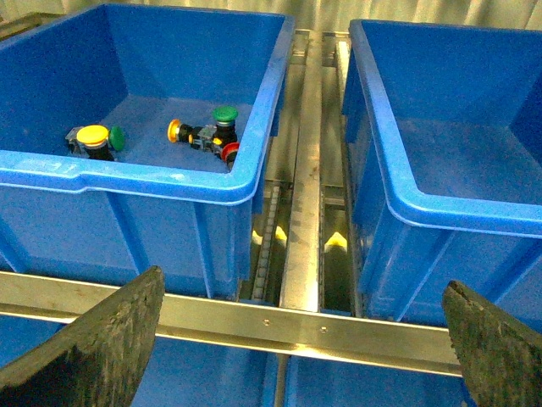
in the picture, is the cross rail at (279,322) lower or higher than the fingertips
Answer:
lower
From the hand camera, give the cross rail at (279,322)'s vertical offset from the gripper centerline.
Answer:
19 cm down
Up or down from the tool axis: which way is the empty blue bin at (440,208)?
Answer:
down
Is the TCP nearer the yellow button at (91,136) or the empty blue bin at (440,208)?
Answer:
the empty blue bin
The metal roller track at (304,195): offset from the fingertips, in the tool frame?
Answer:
3 cm to the right / 13 cm down / 30 cm forward
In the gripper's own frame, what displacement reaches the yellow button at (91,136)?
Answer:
25 cm to the left / 7 cm down / 37 cm forward
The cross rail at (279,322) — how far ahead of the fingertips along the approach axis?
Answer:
15 cm
